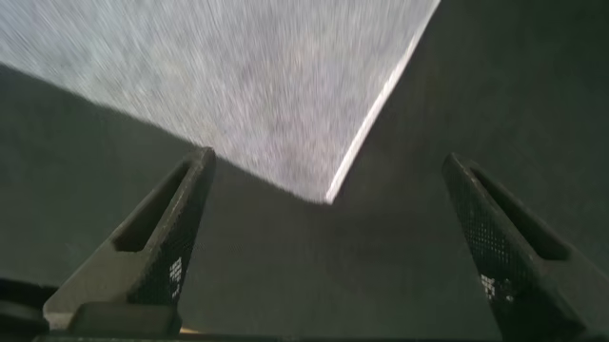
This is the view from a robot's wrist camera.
Point [473, 77] — depth in m? A rough figure will do. Number only.
0.19
Range to point [19, 211] in m? A rough figure will do. Number only.
0.23
What's the straight distance from point [19, 211] over to point [289, 44] in m? A rough figure will do. Number only.
0.24
